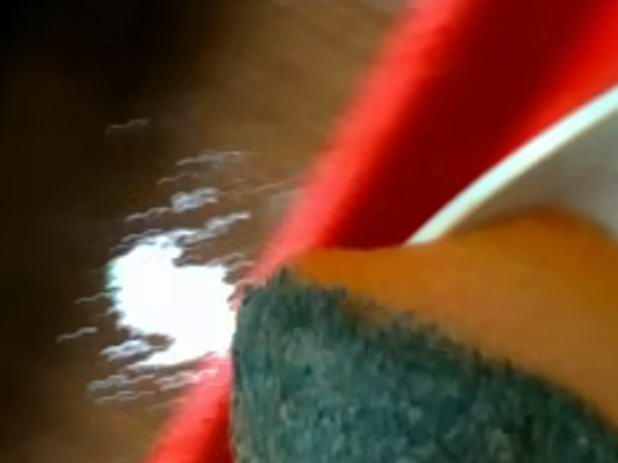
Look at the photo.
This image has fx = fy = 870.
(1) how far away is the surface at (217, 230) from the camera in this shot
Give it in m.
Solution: approx. 0.105 m
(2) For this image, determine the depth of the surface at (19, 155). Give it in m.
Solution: approx. 0.111 m
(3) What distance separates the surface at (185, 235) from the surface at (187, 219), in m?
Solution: approx. 0.002 m
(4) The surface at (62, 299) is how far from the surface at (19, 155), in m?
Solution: approx. 0.020 m
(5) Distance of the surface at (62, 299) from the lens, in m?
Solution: approx. 0.116 m
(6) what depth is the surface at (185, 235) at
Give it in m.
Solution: approx. 0.107 m
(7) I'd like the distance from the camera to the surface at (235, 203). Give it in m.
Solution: approx. 0.103 m
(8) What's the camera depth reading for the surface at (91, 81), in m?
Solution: approx. 0.105 m
